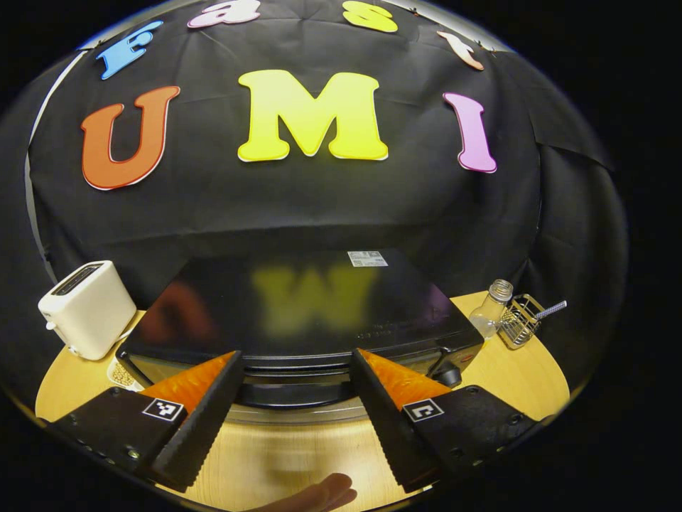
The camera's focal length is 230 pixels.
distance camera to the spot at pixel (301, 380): 0.128 m
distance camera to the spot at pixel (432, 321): 0.174 m
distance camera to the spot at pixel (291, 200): 0.439 m
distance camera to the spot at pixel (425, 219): 0.526 m
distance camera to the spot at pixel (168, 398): 0.059 m
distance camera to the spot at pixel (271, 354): 0.132 m
